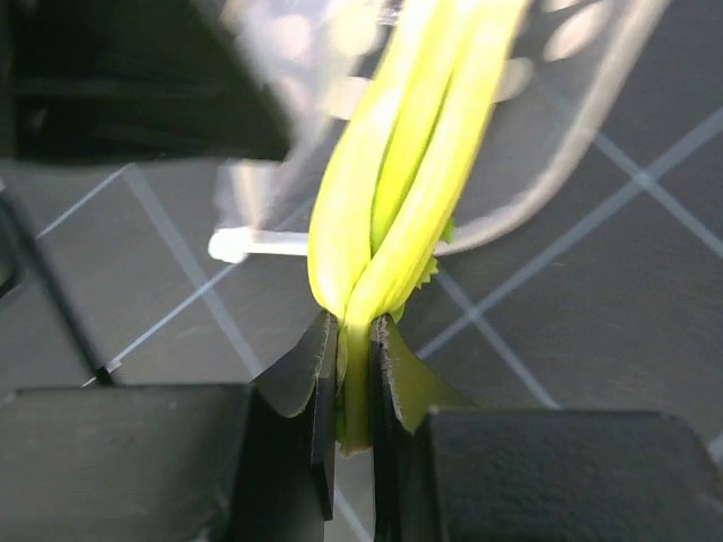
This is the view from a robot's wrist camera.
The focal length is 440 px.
What distance is the celery at <407, 171> from the camera at?
=> Around 5.6in.
For this photo, is the spot at <697, 361> or the spot at <67, 384> closer to the camera?
=> The spot at <697, 361>.
Pick the nearer of the spot at <398, 234> and the spot at <227, 333>.
=> The spot at <398, 234>.
How big is the depth gap between the spot at <702, 156> and the spot at <253, 425>?
=> Around 6.8in.
Give me the depth of the spot at <341, 147>.
=> Around 5.8in.
